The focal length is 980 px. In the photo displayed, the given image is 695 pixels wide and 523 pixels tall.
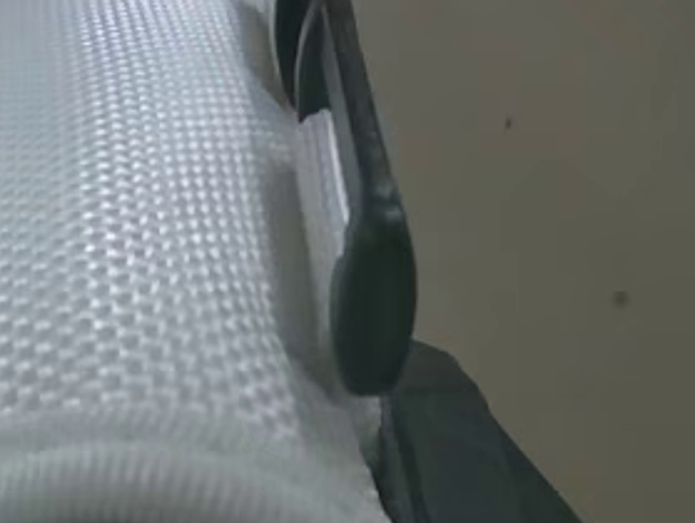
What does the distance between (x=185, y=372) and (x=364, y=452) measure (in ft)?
0.047

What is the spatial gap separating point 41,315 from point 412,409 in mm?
27

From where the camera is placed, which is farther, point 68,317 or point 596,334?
point 596,334

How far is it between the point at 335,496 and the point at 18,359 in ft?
0.071

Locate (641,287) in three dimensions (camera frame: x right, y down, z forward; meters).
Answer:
(0.039, 0.004, 0.134)

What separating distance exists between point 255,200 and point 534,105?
9.2cm

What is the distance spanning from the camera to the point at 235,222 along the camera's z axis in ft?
0.236

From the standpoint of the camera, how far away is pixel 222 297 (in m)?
0.065

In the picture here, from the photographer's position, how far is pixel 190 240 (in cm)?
6.9

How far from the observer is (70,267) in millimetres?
66

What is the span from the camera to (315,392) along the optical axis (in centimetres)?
6.3

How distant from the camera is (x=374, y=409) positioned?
6.8cm

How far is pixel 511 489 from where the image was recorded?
2.59 inches

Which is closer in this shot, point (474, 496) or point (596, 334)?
point (474, 496)

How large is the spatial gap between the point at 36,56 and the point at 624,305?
8.0cm

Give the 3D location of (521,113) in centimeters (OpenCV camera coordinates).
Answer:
(2.7, -2.3, 15.7)

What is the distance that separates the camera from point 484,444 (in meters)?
0.069

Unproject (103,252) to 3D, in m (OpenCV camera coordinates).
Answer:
(-0.017, -0.001, 0.067)

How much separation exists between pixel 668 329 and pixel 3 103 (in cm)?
8.6

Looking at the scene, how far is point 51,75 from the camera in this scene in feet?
0.312
